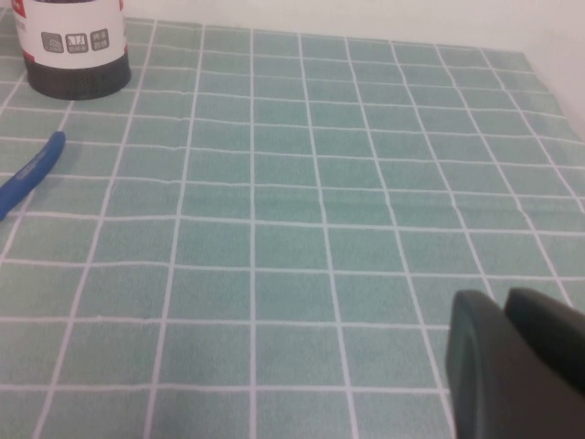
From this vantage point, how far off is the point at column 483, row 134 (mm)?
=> 459 mm
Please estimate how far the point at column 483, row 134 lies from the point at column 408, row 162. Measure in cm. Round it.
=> 9 cm
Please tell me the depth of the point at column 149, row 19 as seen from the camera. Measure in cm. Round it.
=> 55 cm
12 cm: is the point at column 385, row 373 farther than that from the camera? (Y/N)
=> Y
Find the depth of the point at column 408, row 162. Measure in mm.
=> 416 mm
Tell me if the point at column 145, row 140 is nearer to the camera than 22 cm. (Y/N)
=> N
